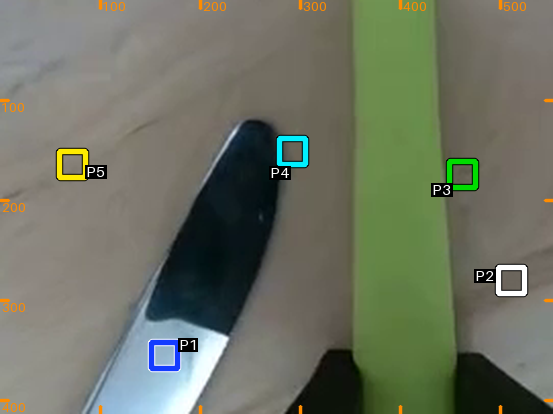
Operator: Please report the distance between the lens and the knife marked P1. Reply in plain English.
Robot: I'd estimate 77 millimeters.
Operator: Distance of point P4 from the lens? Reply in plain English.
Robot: 69 millimeters from the camera.
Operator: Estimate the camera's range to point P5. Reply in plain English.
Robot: Depth: 70 millimeters.
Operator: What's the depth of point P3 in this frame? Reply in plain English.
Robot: 70 millimeters, roughly.
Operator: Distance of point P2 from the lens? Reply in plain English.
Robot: Roughly 72 millimeters.
